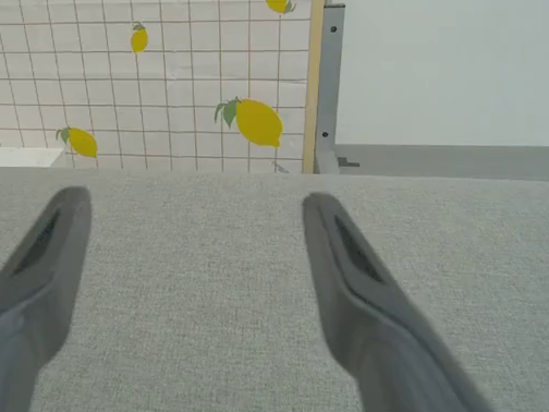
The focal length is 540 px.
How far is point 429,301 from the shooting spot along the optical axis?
0.322m

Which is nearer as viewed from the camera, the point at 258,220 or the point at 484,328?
the point at 484,328

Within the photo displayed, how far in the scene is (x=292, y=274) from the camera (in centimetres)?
33.6

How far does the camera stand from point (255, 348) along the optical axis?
0.926 feet

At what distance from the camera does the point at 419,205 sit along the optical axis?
423 mm

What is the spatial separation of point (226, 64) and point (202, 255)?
0.616m

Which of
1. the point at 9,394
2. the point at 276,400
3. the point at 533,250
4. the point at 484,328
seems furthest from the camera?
the point at 533,250

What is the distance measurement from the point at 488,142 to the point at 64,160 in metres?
0.848

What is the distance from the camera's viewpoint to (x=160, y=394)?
10.03 inches

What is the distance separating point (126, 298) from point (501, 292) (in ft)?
0.694

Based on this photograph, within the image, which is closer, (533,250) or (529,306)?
(529,306)

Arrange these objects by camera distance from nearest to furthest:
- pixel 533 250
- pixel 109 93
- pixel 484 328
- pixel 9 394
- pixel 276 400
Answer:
pixel 9 394, pixel 276 400, pixel 484 328, pixel 533 250, pixel 109 93

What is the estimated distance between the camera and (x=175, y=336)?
285mm

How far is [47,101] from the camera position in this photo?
93.6 cm

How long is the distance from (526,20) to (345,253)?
43.39 inches

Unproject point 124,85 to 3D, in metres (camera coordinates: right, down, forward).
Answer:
(-0.264, -0.213, 0.920)

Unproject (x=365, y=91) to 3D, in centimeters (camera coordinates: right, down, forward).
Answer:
(17.9, -23.1, 111.2)

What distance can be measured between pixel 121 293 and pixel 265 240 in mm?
104

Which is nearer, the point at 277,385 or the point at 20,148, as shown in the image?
the point at 277,385

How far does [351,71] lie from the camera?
1092 mm

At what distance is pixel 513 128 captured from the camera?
1.154m

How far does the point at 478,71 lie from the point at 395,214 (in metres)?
0.795

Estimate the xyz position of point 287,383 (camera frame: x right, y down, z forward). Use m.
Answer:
(0.005, 0.082, 0.264)
